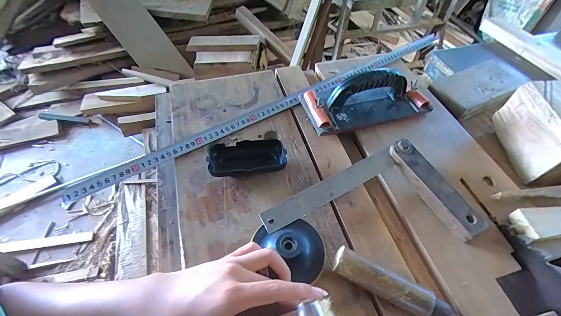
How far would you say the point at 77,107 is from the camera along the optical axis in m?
1.939

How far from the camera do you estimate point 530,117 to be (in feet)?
1.466

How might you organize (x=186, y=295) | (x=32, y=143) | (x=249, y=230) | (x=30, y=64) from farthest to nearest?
(x=30, y=64), (x=32, y=143), (x=249, y=230), (x=186, y=295)

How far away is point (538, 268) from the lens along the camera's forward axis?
32.8 centimetres

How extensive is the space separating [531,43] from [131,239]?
166.6 cm

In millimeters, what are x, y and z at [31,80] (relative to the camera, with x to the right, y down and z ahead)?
(-1802, -564, 2007)

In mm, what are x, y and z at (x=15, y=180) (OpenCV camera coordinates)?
(-1480, 123, 1548)

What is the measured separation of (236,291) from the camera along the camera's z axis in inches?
9.75

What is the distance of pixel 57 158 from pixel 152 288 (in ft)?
6.046

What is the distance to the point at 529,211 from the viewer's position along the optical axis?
0.361 m

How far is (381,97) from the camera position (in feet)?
1.670

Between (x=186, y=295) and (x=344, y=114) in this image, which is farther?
(x=344, y=114)

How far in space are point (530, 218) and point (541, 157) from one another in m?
0.134

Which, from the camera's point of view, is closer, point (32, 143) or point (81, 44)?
point (32, 143)

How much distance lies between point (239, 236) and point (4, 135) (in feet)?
7.272

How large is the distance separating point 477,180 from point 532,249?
11.8 cm

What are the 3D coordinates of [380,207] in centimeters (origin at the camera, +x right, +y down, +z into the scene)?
(14.5, 7.1, 40.2)

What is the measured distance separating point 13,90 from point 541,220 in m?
2.915

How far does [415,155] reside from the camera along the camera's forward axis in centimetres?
39.6

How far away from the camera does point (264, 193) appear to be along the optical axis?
394 mm

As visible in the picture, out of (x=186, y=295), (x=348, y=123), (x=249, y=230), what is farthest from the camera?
(x=348, y=123)

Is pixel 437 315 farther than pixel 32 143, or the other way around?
pixel 32 143

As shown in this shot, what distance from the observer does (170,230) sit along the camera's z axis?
374 millimetres
